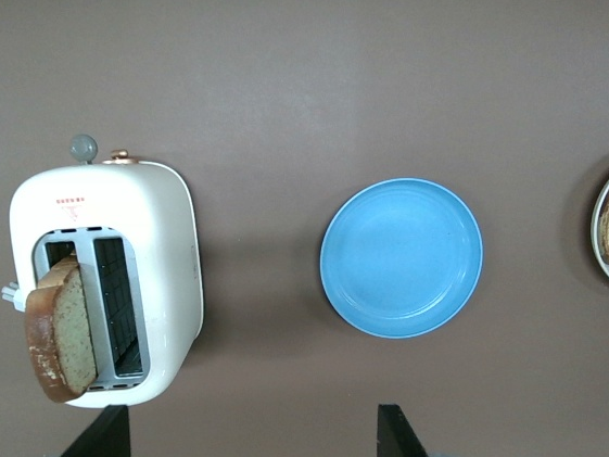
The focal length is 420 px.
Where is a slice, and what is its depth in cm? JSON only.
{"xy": [59, 339], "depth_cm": 31.8}
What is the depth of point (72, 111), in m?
0.48
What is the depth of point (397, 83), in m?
0.49
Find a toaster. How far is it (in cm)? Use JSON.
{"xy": [119, 212], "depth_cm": 35.1}
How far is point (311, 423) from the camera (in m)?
0.57
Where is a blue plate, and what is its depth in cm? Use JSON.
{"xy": [402, 249], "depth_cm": 52.3}
